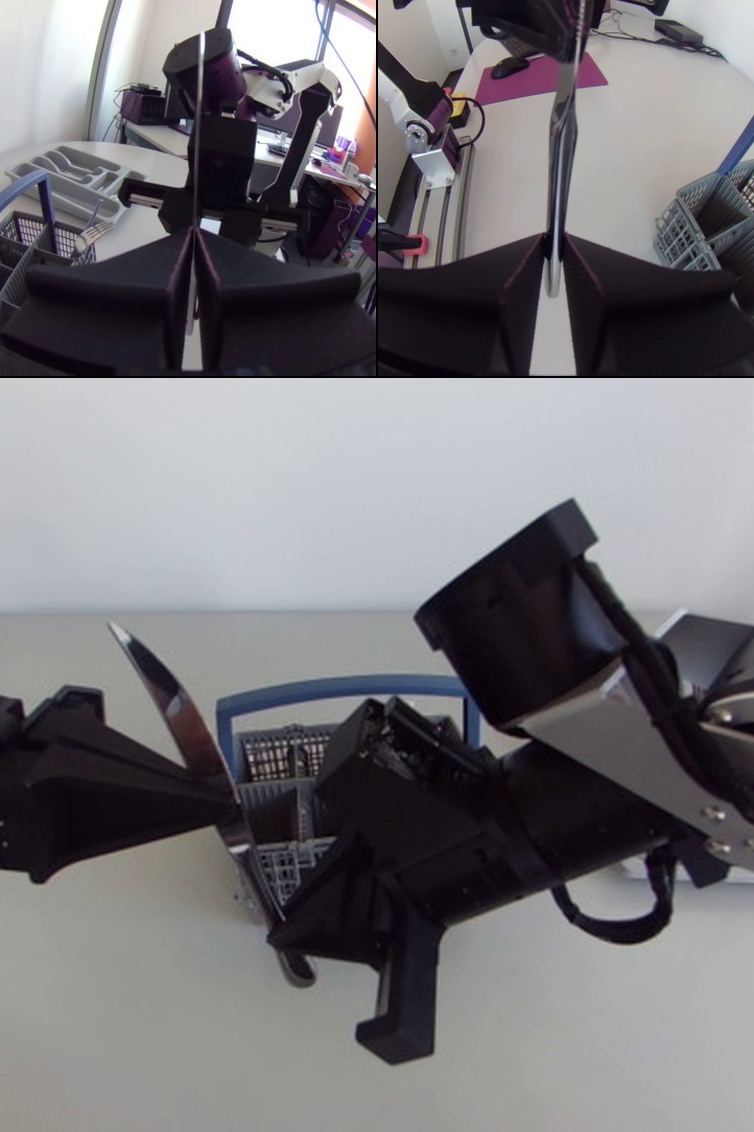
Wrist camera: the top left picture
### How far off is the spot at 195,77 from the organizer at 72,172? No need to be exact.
Roughly 66 centimetres

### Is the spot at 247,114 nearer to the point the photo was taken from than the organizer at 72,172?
Yes

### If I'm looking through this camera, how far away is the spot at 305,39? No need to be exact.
Roughly 202 centimetres

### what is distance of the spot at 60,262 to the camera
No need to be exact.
Roughly 29 centimetres

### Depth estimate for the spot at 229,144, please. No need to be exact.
Roughly 14 centimetres

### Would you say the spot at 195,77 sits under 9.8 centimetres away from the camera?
No

